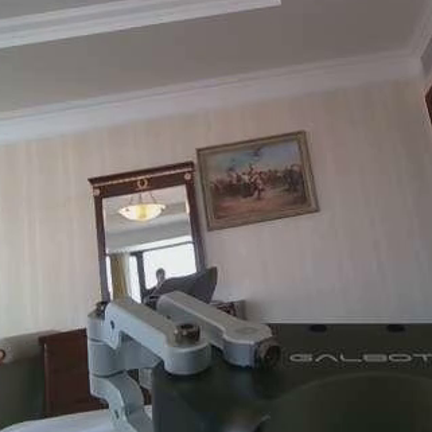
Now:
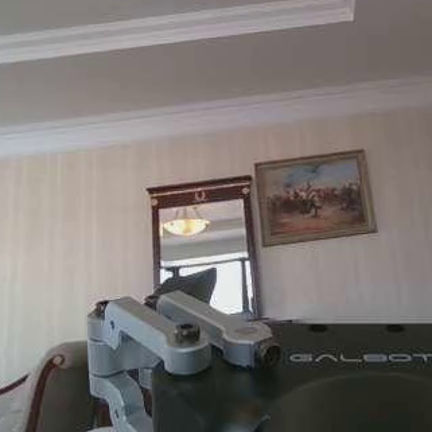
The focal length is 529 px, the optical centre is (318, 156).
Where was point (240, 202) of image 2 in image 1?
[183, 188]
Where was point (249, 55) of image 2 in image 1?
[181, 42]
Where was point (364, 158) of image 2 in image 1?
[304, 139]
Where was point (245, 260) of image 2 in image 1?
[190, 244]
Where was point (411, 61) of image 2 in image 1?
[346, 41]
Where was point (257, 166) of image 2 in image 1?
[199, 151]
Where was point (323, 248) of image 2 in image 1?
[267, 229]
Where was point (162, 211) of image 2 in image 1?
[105, 201]
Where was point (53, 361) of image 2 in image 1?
out of view
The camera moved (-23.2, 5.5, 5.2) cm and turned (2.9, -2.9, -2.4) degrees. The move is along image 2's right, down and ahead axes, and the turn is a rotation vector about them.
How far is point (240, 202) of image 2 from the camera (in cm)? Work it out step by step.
Match in image 1: (183, 188)
Lens distortion: small
Without the rotation = (183, 188) rotated by (-2.9, 2.9, 2.4) degrees = (209, 209)
Parallax in x = 209 - 240 = -31 px
Pixels from centre = 209 - 318 = -109 px
Depth = (focal length · move right - pixels from centre · move ahead) / parallax = (529 · (-23.2) - (-109) · 5.2) / (-31) = (-12272.8 - (-566.8)) / (-31) = -11706 / (-31) = 377.6 cm
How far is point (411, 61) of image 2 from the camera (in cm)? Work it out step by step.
Match in image 1: (346, 41)
Lens distortion: small
Without the rotation = (346, 41) rotated by (-2.9, 2.9, 2.4) degrees = (377, 70)
Parallax in x = 377 - 411 = -34 px
Pixels from centre = 377 - 318 = 59 px
Depth = (focal length · move right - pixels from centre · move ahead) / parallax = (529 · (-23.2) - 59 · 5.2) / (-34) = (-12272.8 - 306.8) / (-34) = -12579.6 / (-34) = 370.0 cm
